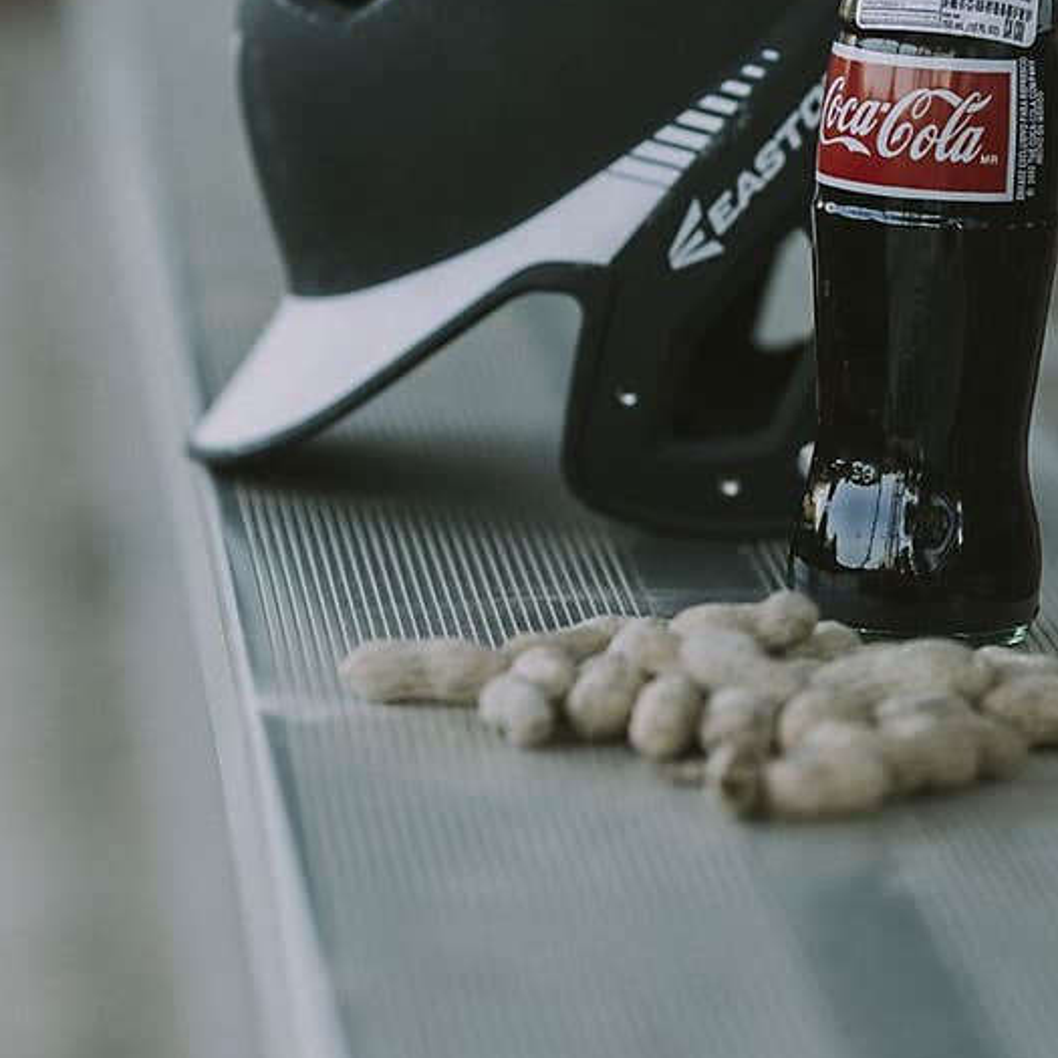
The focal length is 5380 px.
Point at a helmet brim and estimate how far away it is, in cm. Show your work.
Pixel: (402, 323)
Edge pixels: (188, 440), (647, 182)
Span in pixels = √((647 - 188)² + (440 - 182)²) = 527 px
Real span ≈ 13.9 cm
Depth = focal length × real span / span in pixels = 5380 × 13.9 / 527 = 141.9 cm
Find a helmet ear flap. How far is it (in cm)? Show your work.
Pixel: (692, 375)
Edge pixels: (668, 531), (720, 204)
Span in pixels = √((720 - 668)² + (531 - 204)²) = 331 px
Real span ≈ 8.6 cm
Depth = focal length × real span / span in pixels = 5380 × 8.6 / 331 = 139.8 cm
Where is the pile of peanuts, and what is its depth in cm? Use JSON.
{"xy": [788, 700], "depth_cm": 126.1}
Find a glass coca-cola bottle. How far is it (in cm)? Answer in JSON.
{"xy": [942, 190], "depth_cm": 128.2}
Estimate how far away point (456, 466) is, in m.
1.458
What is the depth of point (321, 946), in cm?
116.7
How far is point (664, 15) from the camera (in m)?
1.394
